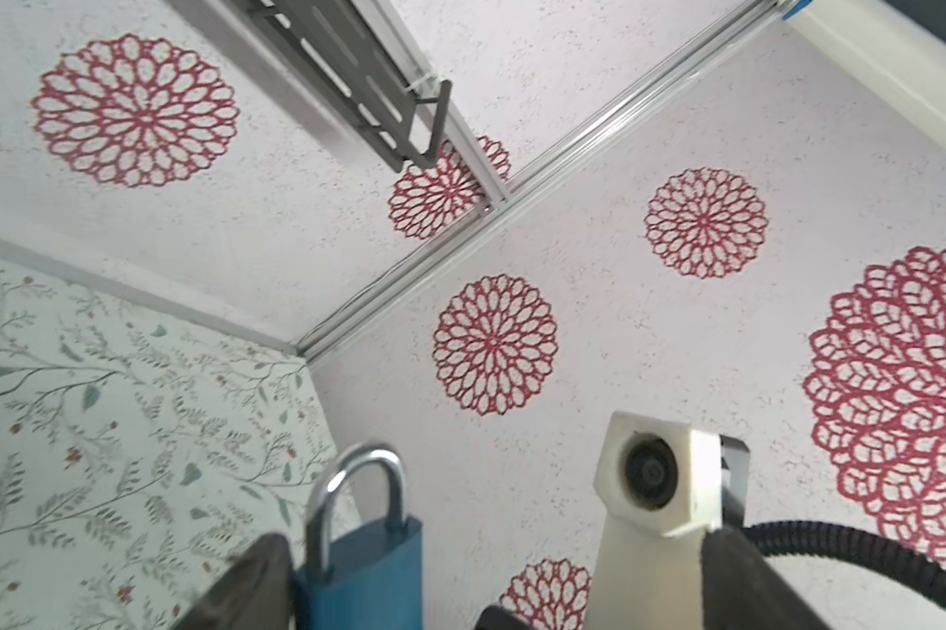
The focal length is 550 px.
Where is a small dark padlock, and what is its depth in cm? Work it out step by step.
Position in the image: (356, 589)
Edge pixels: (295, 586), (420, 585)
Span in the image = sqrt((420 - 295)^2 + (586 - 585)^2) = 125 px
Actual span ≈ 2.1 cm
Distance = focal length * actual span / span in the image = 550 * 2.1 / 125 = 9.2 cm
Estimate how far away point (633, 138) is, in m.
0.89
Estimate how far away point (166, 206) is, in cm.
63.1
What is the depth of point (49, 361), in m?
0.49
